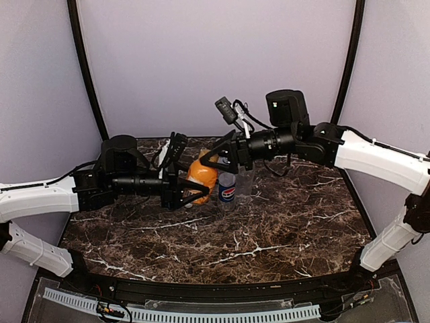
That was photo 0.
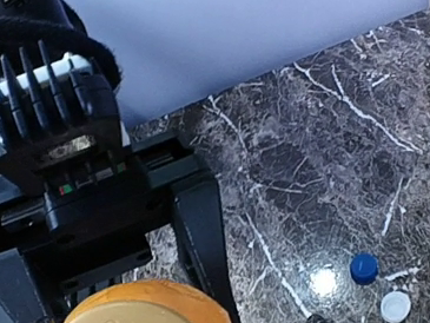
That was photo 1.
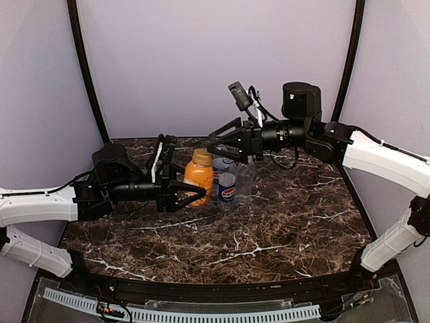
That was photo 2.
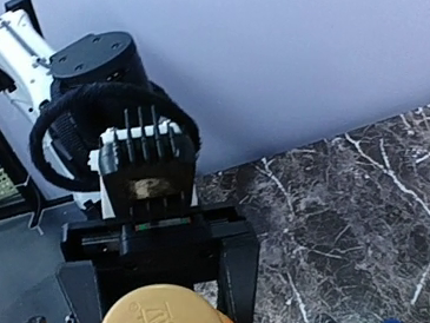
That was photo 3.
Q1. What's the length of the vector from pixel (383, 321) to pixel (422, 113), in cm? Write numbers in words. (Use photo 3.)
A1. Forty-two centimetres

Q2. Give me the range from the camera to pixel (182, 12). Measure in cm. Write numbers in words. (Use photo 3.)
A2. Sixty-two centimetres

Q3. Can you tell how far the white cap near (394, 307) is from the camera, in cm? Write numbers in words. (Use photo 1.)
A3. Thirty-seven centimetres

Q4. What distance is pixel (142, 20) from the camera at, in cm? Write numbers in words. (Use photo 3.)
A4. Sixty-two centimetres

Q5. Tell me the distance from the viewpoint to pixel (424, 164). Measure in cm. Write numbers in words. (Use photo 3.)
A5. Sixty centimetres

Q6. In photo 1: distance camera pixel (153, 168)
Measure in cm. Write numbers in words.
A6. Seventeen centimetres

